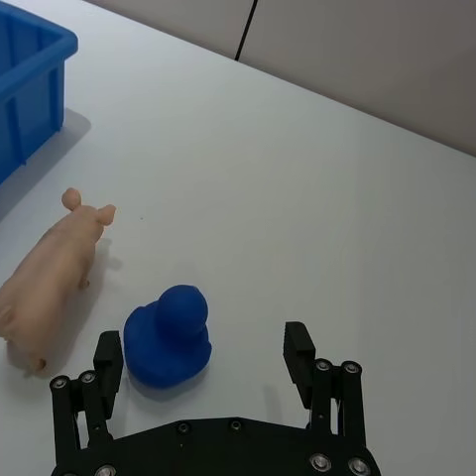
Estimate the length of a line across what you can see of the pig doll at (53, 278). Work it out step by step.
True span ≈ 3.0 cm
Edge pixels: (21, 262), (78, 292)
Apparent span = sqrt((78 - 21)^2 + (292 - 262)^2) = 64 px
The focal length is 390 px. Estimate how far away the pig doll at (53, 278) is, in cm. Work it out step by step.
Depth = focal length * true span / apparent span = 390 * 3.0 / 64 = 18.3 cm
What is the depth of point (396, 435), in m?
0.219
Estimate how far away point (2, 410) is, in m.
0.181
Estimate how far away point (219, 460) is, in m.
0.101
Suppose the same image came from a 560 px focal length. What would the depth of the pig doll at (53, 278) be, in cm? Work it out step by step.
Depth = focal length * true span / apparent span = 560 * 3.0 / 64 = 26.2 cm
